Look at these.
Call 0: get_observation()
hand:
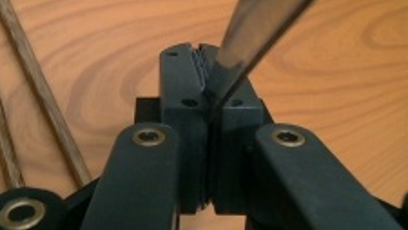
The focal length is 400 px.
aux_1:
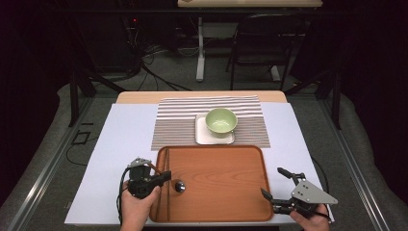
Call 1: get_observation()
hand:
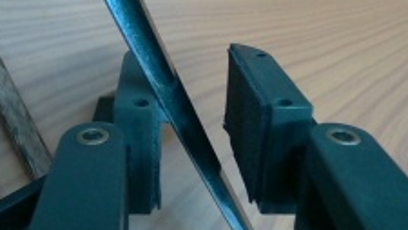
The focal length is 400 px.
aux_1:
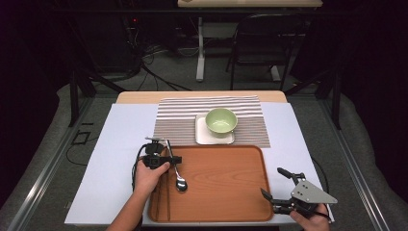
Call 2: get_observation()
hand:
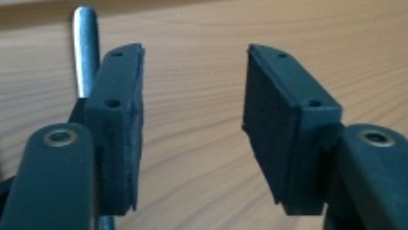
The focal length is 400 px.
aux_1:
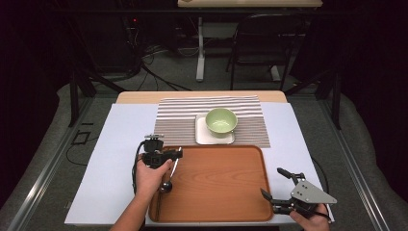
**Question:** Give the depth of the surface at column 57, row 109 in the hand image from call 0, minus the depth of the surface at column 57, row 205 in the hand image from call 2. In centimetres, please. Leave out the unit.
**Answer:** 9.9

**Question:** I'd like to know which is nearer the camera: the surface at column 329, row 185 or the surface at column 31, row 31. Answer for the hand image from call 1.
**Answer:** surface at column 329, row 185

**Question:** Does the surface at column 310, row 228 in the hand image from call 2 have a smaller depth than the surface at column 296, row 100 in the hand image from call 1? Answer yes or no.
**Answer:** No.

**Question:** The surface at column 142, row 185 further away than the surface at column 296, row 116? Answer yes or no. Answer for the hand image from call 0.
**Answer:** No.

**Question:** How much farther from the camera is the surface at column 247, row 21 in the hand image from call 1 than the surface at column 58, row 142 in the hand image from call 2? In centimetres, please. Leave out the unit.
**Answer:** 7.4

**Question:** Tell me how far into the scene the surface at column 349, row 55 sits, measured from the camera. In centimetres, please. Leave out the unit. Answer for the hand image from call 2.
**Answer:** 22.8

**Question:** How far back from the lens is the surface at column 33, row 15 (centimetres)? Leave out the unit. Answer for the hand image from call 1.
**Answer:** 10.0

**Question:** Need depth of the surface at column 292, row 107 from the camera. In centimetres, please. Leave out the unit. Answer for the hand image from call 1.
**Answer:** 7.7

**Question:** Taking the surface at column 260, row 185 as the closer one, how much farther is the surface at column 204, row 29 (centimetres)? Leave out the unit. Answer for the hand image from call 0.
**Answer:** 12.8

